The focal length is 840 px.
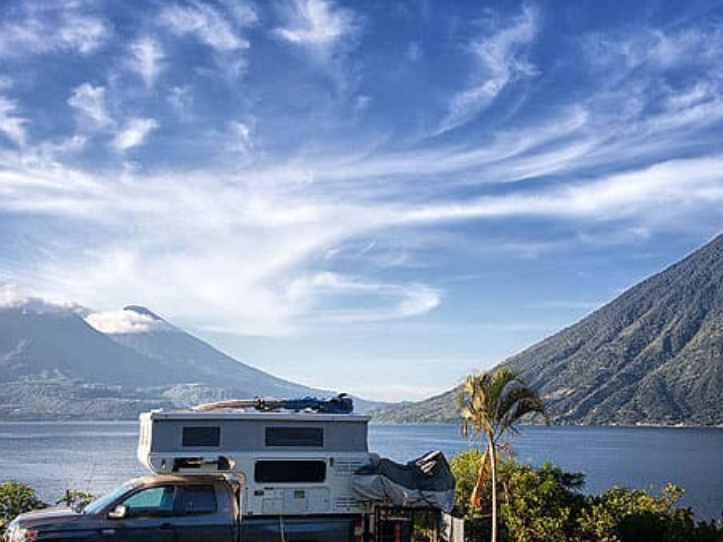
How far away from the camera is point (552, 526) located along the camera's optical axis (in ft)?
57.2

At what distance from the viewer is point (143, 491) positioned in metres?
11.6

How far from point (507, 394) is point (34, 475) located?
62.4 m

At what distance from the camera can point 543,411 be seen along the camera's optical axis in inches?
663

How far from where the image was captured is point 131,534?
37.1 feet

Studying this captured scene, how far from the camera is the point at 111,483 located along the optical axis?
203ft

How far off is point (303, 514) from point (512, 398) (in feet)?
19.6

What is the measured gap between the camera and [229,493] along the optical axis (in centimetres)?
1184

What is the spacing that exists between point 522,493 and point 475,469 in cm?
224

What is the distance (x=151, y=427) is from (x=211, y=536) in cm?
172

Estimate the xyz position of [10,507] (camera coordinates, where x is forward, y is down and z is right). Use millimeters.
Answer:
(19594, 5518, -8158)

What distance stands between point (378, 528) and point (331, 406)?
6.37ft

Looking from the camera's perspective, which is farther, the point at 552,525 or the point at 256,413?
the point at 552,525

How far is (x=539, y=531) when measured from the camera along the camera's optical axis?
17658 mm

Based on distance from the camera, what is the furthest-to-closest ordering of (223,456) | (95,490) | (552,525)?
1. (95,490)
2. (552,525)
3. (223,456)

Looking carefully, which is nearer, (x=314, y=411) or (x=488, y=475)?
(x=314, y=411)

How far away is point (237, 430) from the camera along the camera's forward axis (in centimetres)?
1191

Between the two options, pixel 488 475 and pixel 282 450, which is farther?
pixel 488 475

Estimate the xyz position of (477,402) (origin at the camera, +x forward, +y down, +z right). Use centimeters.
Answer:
(1693, 265, 233)

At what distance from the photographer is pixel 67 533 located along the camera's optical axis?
36.3ft

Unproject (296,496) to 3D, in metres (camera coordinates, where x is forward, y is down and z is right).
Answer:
(12.00, 3.22, -0.92)

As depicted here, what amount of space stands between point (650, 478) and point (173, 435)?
7079cm

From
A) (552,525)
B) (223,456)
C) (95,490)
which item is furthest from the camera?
(95,490)
